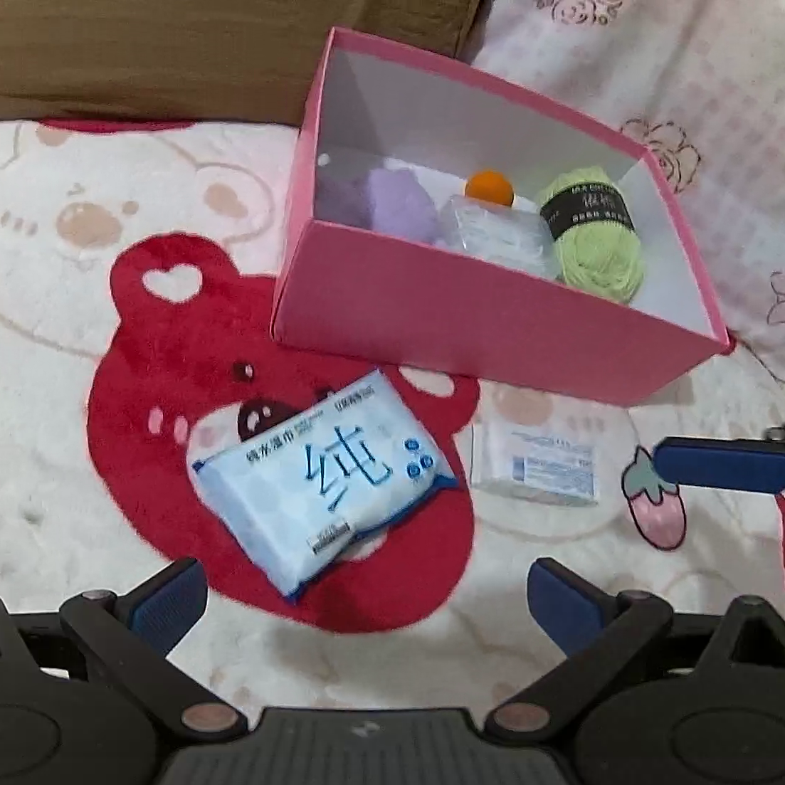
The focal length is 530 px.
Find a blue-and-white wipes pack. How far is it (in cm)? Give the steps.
Pixel: (346, 467)
Endpoints: (234, 537), (412, 414)
Span in the image = sqrt((412 - 234)^2 + (537 - 414)^2) = 216 px
True span: about 11.7 cm
Depth = focal length * true span / span in the image = 530 * 11.7 / 216 = 28.7 cm
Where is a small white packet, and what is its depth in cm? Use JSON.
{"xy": [517, 460], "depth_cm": 31.0}
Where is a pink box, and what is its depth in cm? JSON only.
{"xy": [362, 294], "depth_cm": 25.9}
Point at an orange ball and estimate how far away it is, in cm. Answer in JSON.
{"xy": [492, 188], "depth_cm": 37.1}
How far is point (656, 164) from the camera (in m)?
0.350
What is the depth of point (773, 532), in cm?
38.4
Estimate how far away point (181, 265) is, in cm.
30.9
